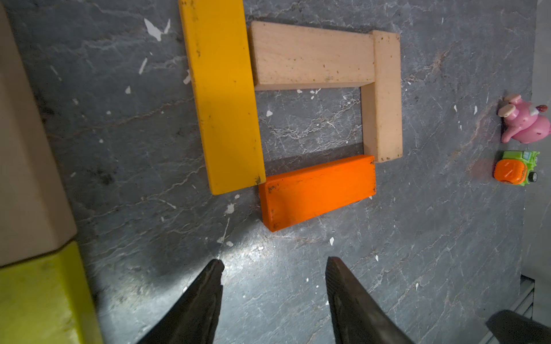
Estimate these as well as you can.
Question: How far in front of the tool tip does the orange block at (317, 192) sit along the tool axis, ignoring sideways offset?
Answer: 4.1 centimeters ahead.

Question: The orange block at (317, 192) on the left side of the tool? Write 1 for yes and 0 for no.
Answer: 0

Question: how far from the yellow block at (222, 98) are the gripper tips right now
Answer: 8.5 centimeters, roughly.

